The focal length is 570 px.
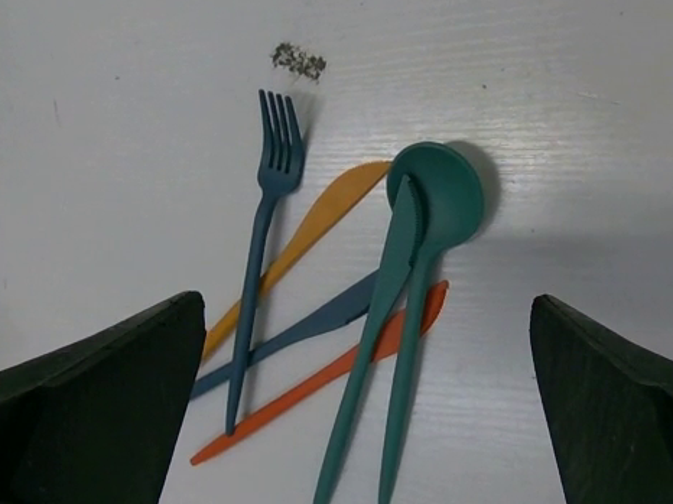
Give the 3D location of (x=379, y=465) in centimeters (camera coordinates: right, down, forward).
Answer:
(2.0, 10.0, 26.7)

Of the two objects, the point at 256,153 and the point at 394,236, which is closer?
the point at 394,236

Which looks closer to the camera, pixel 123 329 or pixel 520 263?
pixel 123 329

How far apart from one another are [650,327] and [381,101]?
5.38 inches

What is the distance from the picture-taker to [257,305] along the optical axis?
28.5 centimetres

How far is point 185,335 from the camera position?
141 mm

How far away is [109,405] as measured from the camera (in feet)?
0.341

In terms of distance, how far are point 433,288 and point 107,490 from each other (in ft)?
0.518

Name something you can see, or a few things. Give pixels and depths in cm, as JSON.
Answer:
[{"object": "orange knife", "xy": [324, 217], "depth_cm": 25.9}, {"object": "teal spoon", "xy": [439, 188], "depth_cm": 21.9}, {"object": "red-orange knife", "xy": [312, 384], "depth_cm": 27.7}, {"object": "teal knife", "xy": [370, 337], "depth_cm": 24.9}, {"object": "dark blue knife", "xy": [302, 332], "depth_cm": 27.6}, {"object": "dark blue fork", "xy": [256, 250], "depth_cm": 27.3}]

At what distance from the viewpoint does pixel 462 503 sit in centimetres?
24.7

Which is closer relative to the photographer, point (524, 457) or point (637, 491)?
point (637, 491)

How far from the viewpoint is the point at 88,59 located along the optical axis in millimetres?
325

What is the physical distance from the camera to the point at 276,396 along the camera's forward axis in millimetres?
293

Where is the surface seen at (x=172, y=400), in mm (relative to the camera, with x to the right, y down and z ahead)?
(-37, 34, 133)

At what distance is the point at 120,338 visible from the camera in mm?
112

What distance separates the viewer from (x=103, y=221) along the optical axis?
13.41 inches

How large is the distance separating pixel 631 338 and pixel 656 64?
0.097 metres
